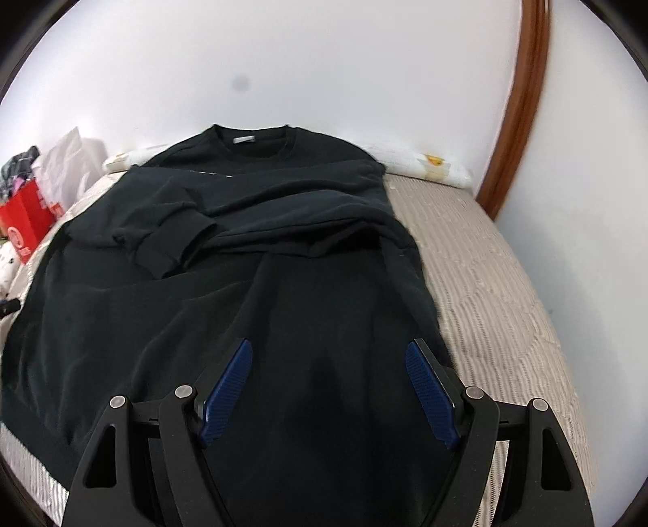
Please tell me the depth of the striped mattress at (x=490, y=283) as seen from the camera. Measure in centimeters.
28.5
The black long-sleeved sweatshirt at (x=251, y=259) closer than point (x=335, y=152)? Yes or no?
Yes
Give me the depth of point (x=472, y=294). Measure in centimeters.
26.6
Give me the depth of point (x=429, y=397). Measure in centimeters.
8.2
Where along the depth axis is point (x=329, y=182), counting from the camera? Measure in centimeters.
33.7
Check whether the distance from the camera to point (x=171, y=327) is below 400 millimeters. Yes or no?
Yes
